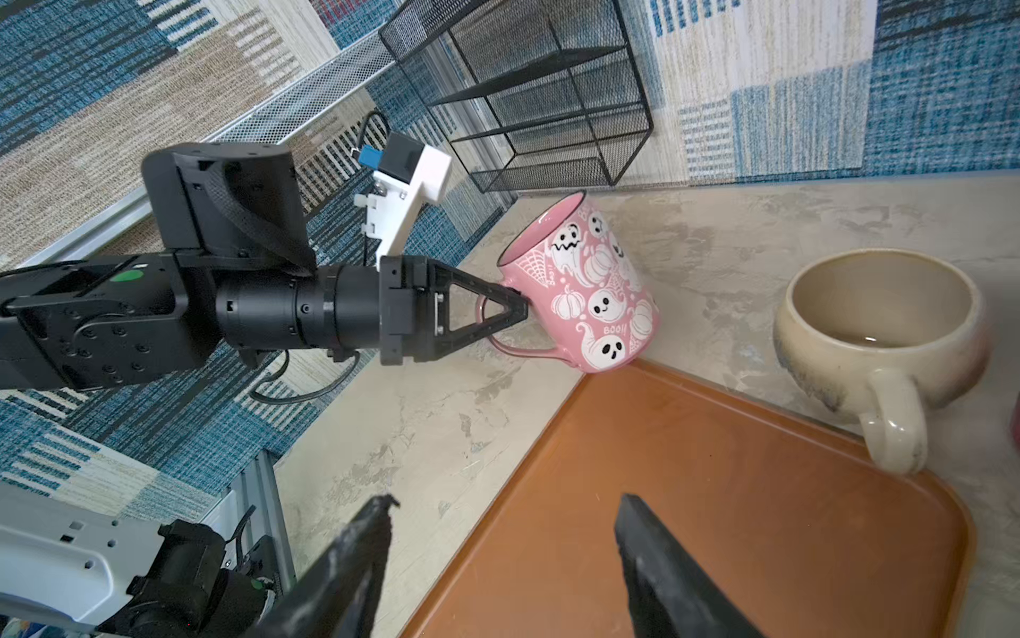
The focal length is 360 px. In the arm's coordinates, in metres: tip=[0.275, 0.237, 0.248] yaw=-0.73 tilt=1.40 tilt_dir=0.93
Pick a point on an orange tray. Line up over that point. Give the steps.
Orange tray: pixel (837, 548)
Going straight down, the gripper lands: below the image
Offset right in the image ≈ 0.113 m
Offset up in the image ≈ 0.046 m
Image right, in the arm's axes = (cos(yaw), sin(yaw)) = (cos(-0.73), sin(-0.73)) = (0.745, -0.667)
Image up, in the arm's axes = (-sin(yaw), cos(yaw)) = (0.667, 0.745)
Move = offset right × image right + offset up × image up = 0.113 × (0.745, -0.667) + 0.046 × (0.667, 0.745) = (0.115, -0.041) m
Goal = tip + move = (0.275, 0.237) + (0.115, -0.041) = (0.390, 0.196) m
Distance to move = √(0.115² + (-0.041)²) = 0.122 m
Lined up already (within 0.02 m)? 0.122 ≥ 0.02, so no
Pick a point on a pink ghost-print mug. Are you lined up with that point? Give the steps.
Pink ghost-print mug: pixel (564, 262)
Going straight down, the gripper lands: below the image
Offset right in the image ≈ 0.027 m
Offset up in the image ≈ 0.177 m
Image right, in the arm's axes = (cos(yaw), sin(yaw)) = (cos(-0.73), sin(-0.73)) = (0.745, -0.667)
Image up, in the arm's axes = (-sin(yaw), cos(yaw)) = (0.667, 0.745)
Move = offset right × image right + offset up × image up = 0.027 × (0.745, -0.667) + 0.177 × (0.667, 0.745) = (0.138, 0.114) m
Goal = tip + move = (0.275, 0.237) + (0.138, 0.114) = (0.413, 0.351) m
Distance to move = √(0.138² + 0.114²) = 0.179 m
Lined up (within 0.02 m)? 0.179 ≥ 0.02, so no
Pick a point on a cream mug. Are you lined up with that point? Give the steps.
Cream mug: pixel (866, 364)
Going straight down, the gripper lands: below the image
Offset right in the image ≈ 0.163 m
Offset up in the image ≈ 0.101 m
Image right, in the arm's axes = (cos(yaw), sin(yaw)) = (cos(-0.73), sin(-0.73)) = (0.745, -0.667)
Image up, in the arm's axes = (-sin(yaw), cos(yaw)) = (0.667, 0.745)
Move = offset right × image right + offset up × image up = 0.163 × (0.745, -0.667) + 0.101 × (0.667, 0.745) = (0.189, -0.033) m
Goal = tip + move = (0.275, 0.237) + (0.189, -0.033) = (0.464, 0.204) m
Distance to move = √(0.189² + (-0.033)²) = 0.192 m
Lined up (within 0.02 m)? 0.192 ≥ 0.02, so no
